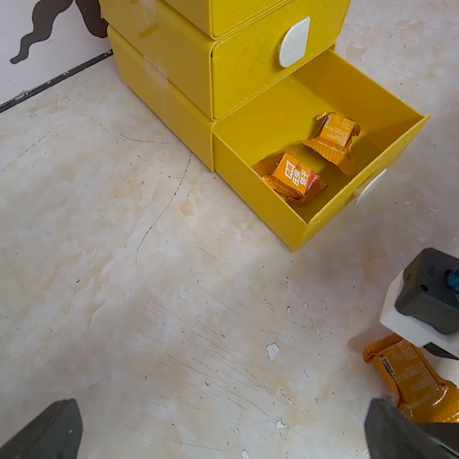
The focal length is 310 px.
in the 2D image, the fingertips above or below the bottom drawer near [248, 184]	below
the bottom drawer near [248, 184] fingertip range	0.244 m
